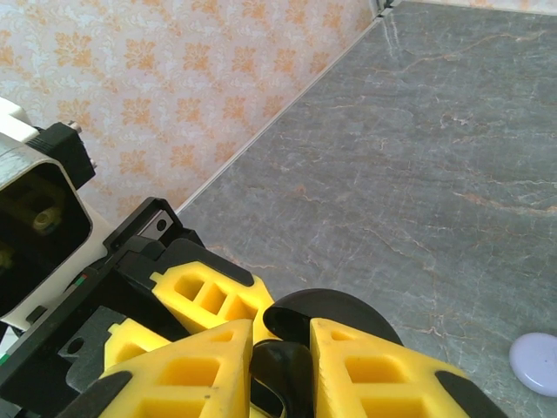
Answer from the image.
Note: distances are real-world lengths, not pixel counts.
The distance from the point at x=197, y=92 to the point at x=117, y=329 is 59 cm.
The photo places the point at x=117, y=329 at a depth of 12 cm.
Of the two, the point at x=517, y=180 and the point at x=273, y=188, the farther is the point at x=273, y=188.
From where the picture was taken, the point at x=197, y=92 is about 64 cm away.
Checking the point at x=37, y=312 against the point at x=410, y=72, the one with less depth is the point at x=37, y=312.
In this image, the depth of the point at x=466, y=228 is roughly 39 cm.
